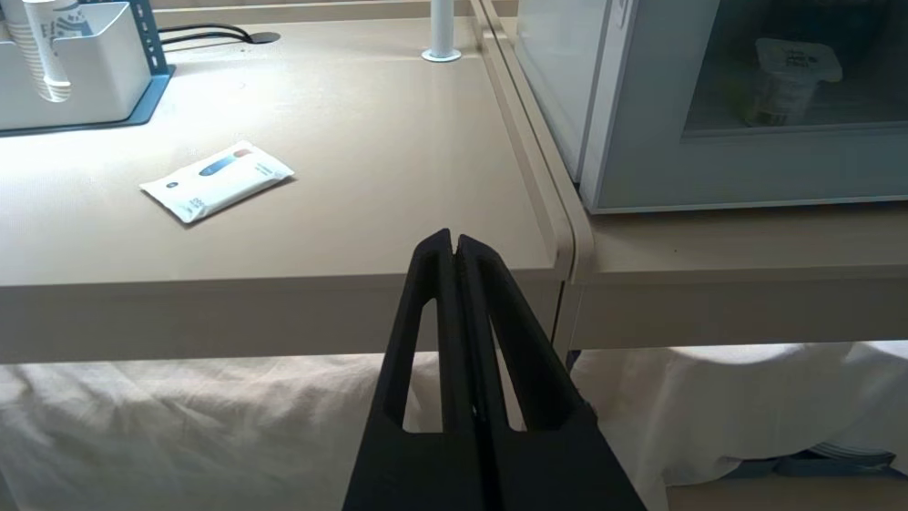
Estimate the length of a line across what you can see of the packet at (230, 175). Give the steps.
Physical size ≈ 12.0 cm
Endpoints: (163, 205), (273, 157)
Size in the image = √((273 − 163)² + (205 − 157)²) = 120 px
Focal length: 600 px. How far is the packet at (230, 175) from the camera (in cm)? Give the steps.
Distance = focal length × physical size ÷ size in the image = 600 × 12.0 ÷ 120 = 60.0 cm
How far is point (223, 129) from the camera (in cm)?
69.4
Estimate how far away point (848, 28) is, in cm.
58.9
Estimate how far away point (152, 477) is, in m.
0.828
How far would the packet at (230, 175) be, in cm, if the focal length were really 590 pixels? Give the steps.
Distance = focal length × physical size ÷ size in the image = 590 × 12.0 ÷ 120 = 59.0 cm
